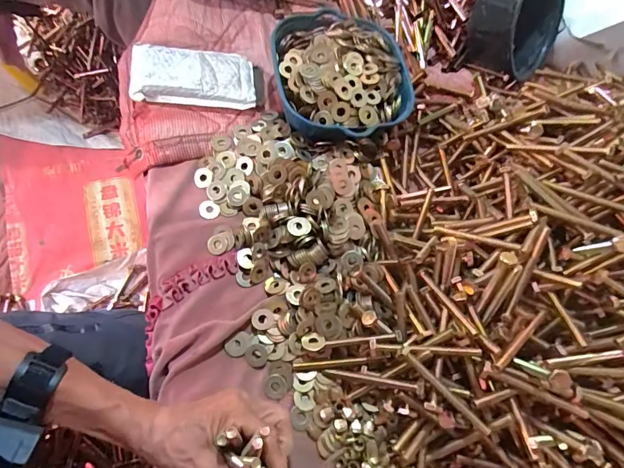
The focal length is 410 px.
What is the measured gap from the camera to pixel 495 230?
490 mm

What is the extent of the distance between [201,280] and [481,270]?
312 millimetres

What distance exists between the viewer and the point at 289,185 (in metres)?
0.52

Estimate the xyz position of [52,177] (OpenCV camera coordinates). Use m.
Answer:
(-0.611, -0.134, 0.917)

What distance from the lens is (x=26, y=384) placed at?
329 mm

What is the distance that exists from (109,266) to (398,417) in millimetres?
701

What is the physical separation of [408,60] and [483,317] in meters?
0.45

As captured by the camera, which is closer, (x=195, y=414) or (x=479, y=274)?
(x=195, y=414)

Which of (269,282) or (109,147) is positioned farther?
(109,147)

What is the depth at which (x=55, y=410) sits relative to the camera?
0.34m

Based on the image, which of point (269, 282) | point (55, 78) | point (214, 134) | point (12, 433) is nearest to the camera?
point (12, 433)

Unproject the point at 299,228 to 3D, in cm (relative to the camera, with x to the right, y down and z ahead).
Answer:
(-1.6, -0.6, 49.4)

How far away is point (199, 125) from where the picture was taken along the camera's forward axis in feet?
1.75

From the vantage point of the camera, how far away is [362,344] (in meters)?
0.46

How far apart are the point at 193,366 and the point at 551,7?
0.75m

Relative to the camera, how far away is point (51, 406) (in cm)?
33.6

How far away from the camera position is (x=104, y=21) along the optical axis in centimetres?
75.0

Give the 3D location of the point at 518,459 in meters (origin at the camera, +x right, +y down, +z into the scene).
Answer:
(0.211, 0.233, 0.451)

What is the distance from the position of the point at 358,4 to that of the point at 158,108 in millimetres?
404

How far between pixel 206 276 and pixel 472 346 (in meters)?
0.29

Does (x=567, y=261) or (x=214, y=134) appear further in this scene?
(x=214, y=134)

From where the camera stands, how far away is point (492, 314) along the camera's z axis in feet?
1.51

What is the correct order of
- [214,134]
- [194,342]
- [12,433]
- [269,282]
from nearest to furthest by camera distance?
[12,433] → [194,342] → [269,282] → [214,134]
